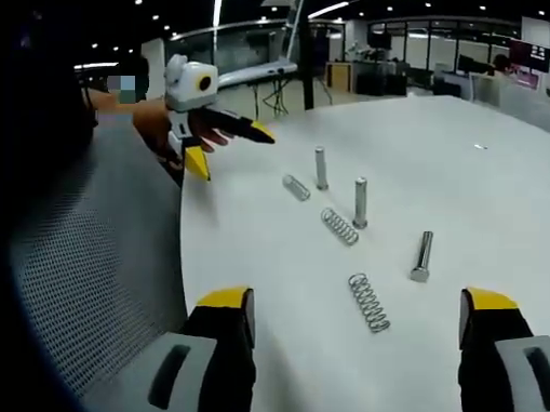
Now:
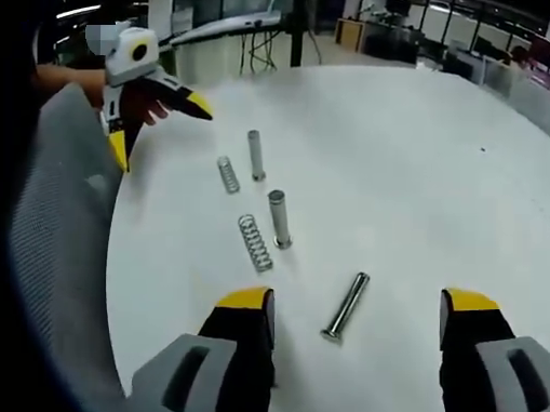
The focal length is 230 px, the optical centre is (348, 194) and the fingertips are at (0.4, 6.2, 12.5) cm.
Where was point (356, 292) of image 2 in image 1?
[427, 243]
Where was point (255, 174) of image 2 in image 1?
[320, 185]
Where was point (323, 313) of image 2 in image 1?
[407, 261]
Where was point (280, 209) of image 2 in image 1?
[362, 195]
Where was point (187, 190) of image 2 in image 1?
[262, 202]
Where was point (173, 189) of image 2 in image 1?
[247, 202]
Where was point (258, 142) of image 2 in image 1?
[323, 157]
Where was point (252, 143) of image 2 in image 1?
[318, 157]
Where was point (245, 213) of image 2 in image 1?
[325, 208]
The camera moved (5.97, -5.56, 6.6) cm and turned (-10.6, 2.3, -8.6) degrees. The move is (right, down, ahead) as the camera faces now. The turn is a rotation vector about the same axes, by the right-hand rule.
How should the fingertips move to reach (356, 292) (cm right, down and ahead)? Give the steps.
Match in image 1: (427, 243)
Lens distortion: small
Without the rotation = (427, 243) rotated by (10.6, -2.3, 8.6) degrees = (410, 210)
Shift in y = 210 - 292 = -82 px
Pixels from centre = 210 - 194 = 16 px
Depth = (focal length * move down - pixels from centre * move ahead) / shift = (230 * (-5.56) - 16 * 6.6) / (-82) = (-1278.8 - 105.6) / (-82) = -1384.4 / (-82) = 16.9 cm
Right of the camera: about 0.6 cm
Down from the camera: about 7.7 cm
From the fingertips = (right, down, depth) - fingertips = (0.6, 7.7, 16.9) - (0.4, 6.2, 12.5) = (0.2, 1.5, 4.4) cm
Between the fingers? no
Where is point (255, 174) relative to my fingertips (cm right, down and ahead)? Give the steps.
Match in image 1: (320, 185)
Lens distortion: too large to triangulate
Estimated depth: about 23.4 cm
Right of the camera: about -10.1 cm
Down from the camera: about -2.2 cm
From the fingertips = (right, down, depth) - fingertips = (-10.1, -2.2, 23.4) - (0.4, 6.2, 12.5) = (-10.5, -8.4, 10.9) cm
Between the fingers? no
